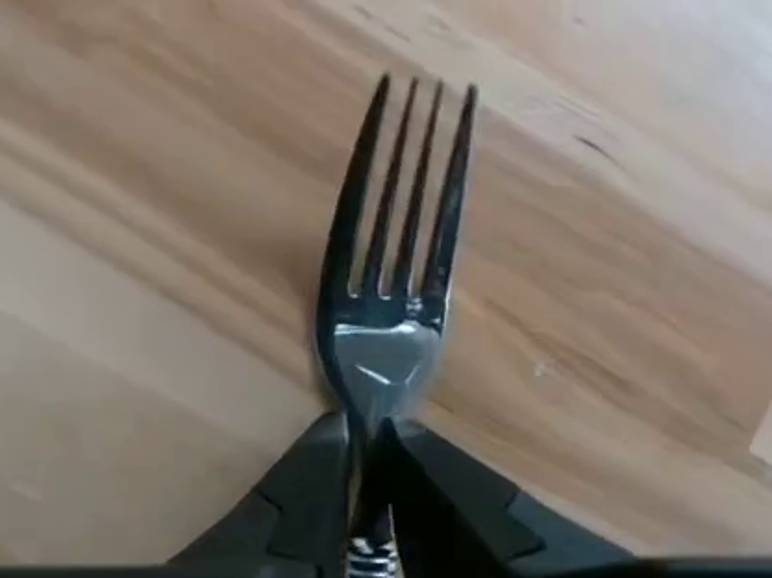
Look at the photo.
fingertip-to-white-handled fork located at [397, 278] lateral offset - Right by 0.3 cm.
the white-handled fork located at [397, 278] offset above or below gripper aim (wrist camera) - Up by 2.9 cm.
